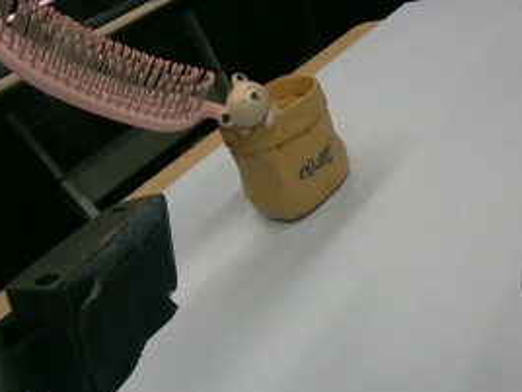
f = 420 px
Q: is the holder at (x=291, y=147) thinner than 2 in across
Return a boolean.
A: false
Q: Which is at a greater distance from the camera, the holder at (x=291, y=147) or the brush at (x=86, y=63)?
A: the holder
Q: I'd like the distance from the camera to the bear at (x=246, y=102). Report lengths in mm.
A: around 252 mm
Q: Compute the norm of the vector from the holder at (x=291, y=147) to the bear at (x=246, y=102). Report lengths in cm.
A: around 4.4 cm
